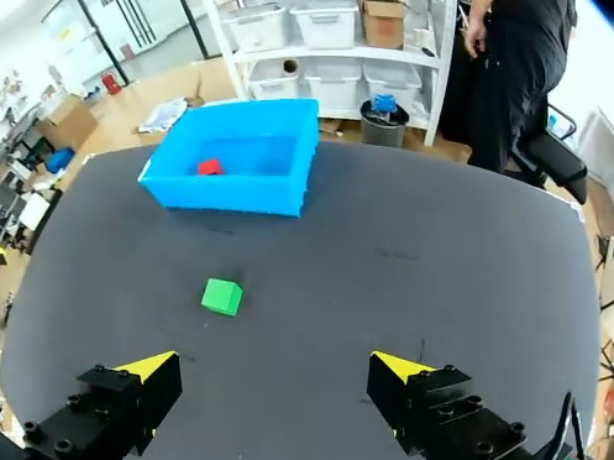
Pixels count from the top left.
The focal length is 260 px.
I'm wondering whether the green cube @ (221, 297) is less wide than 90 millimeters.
yep
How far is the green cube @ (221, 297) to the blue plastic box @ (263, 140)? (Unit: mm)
From the green cube @ (221, 297) to the blue plastic box @ (263, 140) it is 268 millimeters.
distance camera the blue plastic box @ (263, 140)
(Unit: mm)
From where the picture was taken, the blue plastic box @ (263, 140) is about 386 millimeters away.
